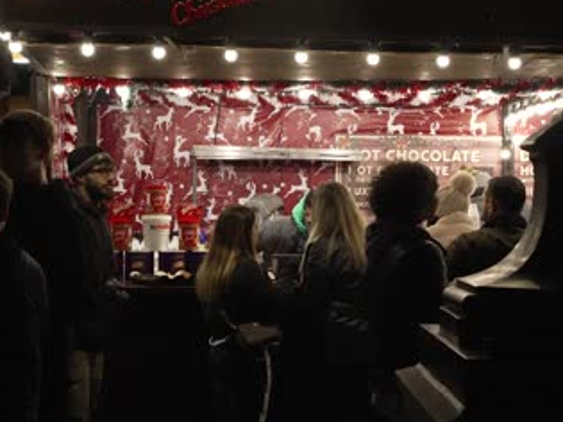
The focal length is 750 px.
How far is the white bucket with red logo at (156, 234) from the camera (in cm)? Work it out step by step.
Edges: (156, 213), (156, 251)
Real span ≈ 28.4 cm
Apparent span = 251 − 213 = 38 px
Distance = focal length × real span ÷ apparent span = 750 × 28.4 ÷ 38 = 560.5 cm
